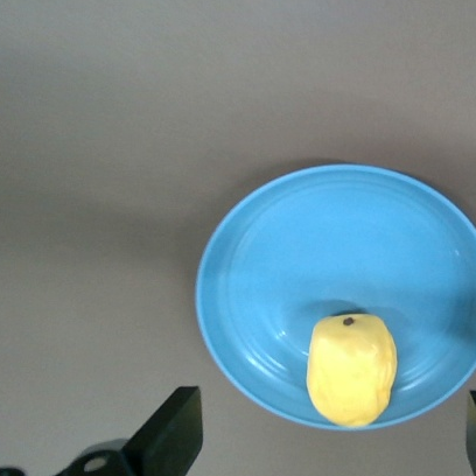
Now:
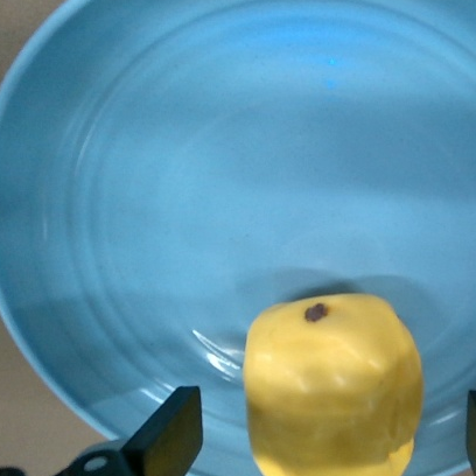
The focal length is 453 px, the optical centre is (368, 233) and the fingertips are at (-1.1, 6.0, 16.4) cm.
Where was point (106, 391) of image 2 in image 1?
[233, 359]
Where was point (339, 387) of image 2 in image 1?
[358, 357]
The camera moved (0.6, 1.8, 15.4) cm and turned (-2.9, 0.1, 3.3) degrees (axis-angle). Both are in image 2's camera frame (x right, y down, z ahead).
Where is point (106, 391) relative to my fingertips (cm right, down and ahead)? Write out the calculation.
Match in image 1: (233, 359)
Lens distortion: small
Corrected for the turn = (233, 359) rotated by (2.9, -0.1, -3.3) degrees = (241, 342)
Shift in x = 241 − 106 = 135 px
Pixels from centre = 241 − 368 = -127 px
Depth = (focal length × move right − pixels from centre × move ahead) / shift = (453 × 0.6 − (-127) × 15.4) / 135 = (271.8 − (-1955.8)) / 135 = 2227.6 / 135 = 16.5 cm
Right of the camera = (x − centre x) × depth / focal length = (106 − 368) × 16.5 / 453 = -9.5 cm
Down from the camera = (y − centre y) × depth / focal length = (391 − 233) × 16.5 / 453 = 5.8 cm
From the fingertips = (right, down, depth) − fingertips = (-9.5, 5.8, 16.5) − (-1.1, 6.0, 16.4) = (-8.4, -0.2, 0.1) cm
Would the fingertips close on that exact spot? no
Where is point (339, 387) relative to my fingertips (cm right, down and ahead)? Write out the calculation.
Match in image 1: (358, 357)
Lens distortion: small
Corrected for the turn = (358, 357) rotated by (2.9, -0.1, -3.3) degrees = (364, 333)
Shift in y = 333 − 387 = -54 px
Pixels from centre = 333 − 233 = 100 px
Depth = (focal length × move down − pixels from centre × move ahead) / shift = (453 × 1.8 − 100 × 15.4) / (-54) = (815.4 − 1540) / (-54) = -724.6 / (-54) = 13.4 cm
Right of the camera = (x − centre x) × depth / focal length = (339 − 368) × 13.4 / 453 = -0.9 cm
Down from the camera = (y − centre y) × depth / focal length = (387 − 233) × 13.4 / 453 = 4.6 cm
From the fingertips = (right, down, depth) − fingertips = (-0.9, 4.6, 13.4) − (-1.1, 6.0, 16.4) = (0.2, -1.4, -3.0) cm
Would the fingertips close on that exact spot? maybe
